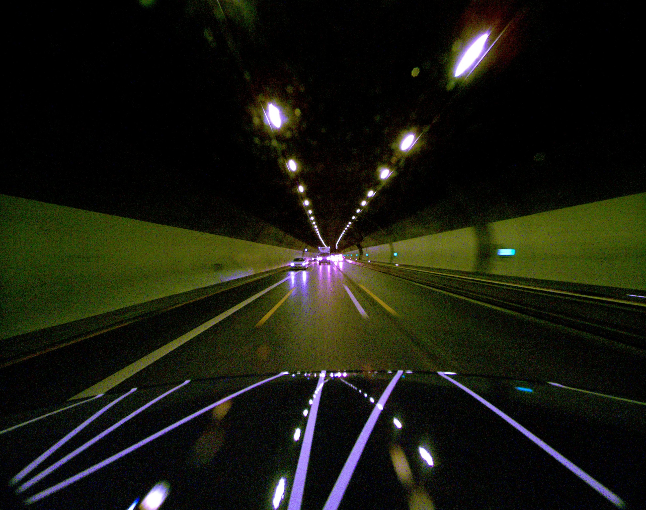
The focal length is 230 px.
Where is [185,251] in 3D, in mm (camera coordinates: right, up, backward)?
(-6760, 277, -11013)

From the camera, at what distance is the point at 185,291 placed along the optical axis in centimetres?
1071

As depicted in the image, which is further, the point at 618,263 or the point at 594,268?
the point at 594,268

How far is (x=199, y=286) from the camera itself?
1187 centimetres

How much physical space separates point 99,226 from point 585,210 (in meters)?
16.5

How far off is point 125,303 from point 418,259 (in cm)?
2373

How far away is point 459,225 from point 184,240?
679 inches

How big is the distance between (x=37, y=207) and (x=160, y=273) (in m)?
4.57

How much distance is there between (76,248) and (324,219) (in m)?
34.6

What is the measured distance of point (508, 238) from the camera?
1238 cm

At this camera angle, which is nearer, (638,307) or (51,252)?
(51,252)

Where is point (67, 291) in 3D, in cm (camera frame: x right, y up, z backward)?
(-676, -91, -597)

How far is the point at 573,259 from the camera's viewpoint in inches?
359

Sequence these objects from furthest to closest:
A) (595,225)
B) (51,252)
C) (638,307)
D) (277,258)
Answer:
(277,258) → (595,225) → (638,307) → (51,252)

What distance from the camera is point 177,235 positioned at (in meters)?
10.2

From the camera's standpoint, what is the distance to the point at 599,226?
8212 mm

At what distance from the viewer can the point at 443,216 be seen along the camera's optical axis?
17.3 metres

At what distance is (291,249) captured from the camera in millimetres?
42441

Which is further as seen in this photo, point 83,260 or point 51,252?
point 83,260

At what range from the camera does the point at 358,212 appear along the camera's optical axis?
105ft

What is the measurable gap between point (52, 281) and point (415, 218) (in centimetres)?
2268

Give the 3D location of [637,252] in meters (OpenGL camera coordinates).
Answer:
(10.04, 0.17, -7.28)

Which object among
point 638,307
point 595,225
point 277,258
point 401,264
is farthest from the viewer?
point 277,258
